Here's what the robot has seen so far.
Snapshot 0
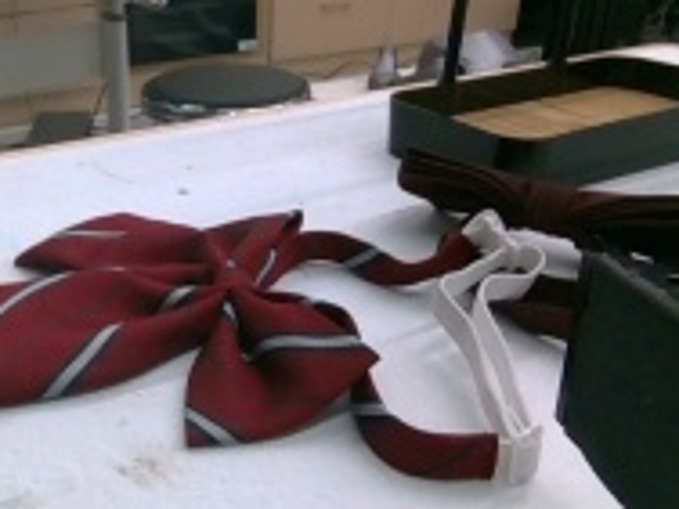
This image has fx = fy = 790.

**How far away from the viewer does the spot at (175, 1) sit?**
Looks like 278.7 cm.

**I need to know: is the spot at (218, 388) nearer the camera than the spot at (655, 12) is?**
yep

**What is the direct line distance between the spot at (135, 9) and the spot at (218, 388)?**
Roughly 272.2 cm.

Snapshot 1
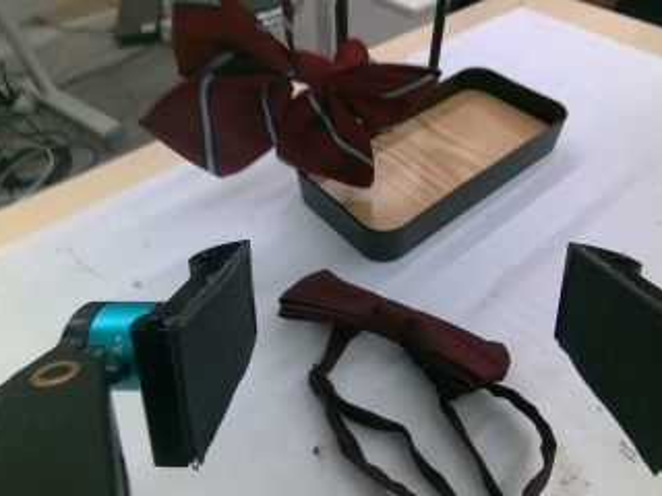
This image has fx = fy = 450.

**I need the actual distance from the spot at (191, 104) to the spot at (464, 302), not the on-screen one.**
I'd say 18.7 cm.

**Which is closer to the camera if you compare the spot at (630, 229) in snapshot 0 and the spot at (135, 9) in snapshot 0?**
Looks like the spot at (630, 229) in snapshot 0.

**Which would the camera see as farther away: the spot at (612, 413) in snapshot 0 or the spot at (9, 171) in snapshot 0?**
The spot at (9, 171) in snapshot 0, it's more distant.

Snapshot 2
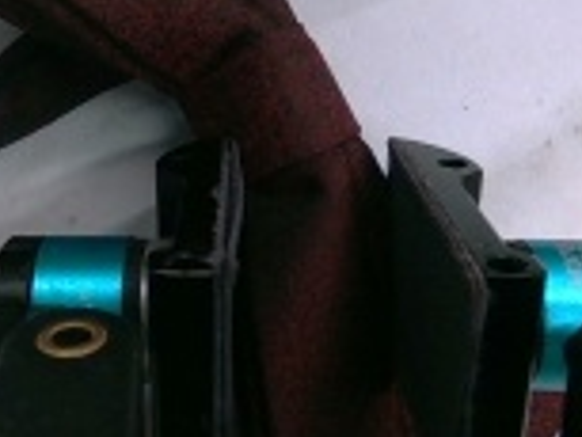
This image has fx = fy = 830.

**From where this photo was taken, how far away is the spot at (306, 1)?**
12.6 cm from the camera.

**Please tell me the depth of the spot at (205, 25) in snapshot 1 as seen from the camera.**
Approximately 20.8 cm.

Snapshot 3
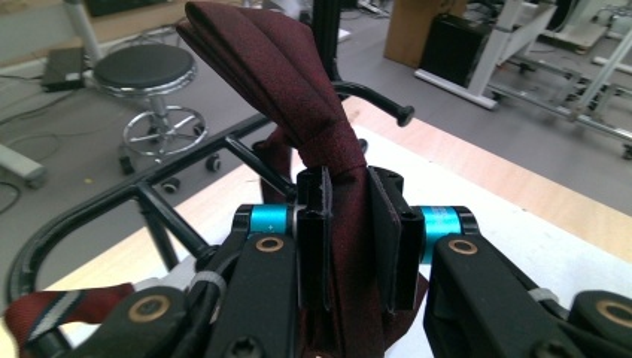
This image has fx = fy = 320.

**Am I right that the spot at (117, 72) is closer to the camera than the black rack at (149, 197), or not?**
nope

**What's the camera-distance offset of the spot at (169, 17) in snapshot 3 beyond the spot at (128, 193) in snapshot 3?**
It's 220.3 cm deeper.

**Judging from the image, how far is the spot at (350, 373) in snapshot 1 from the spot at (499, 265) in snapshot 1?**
roughly 11.7 cm

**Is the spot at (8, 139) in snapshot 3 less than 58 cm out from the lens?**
nope

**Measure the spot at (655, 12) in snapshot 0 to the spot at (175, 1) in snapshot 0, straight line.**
Roughly 212.4 cm in a straight line.

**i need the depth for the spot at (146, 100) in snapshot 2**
11.1 cm or so.

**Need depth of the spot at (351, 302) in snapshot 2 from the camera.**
Around 8.6 cm.

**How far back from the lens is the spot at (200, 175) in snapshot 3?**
Close to 129.4 cm.

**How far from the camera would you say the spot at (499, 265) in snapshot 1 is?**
I'd say 27.7 cm.

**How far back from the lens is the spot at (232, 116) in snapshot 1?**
The camera is 24.1 cm from the spot at (232, 116) in snapshot 1.

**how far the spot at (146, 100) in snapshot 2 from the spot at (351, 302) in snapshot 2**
About 4.4 cm apart.

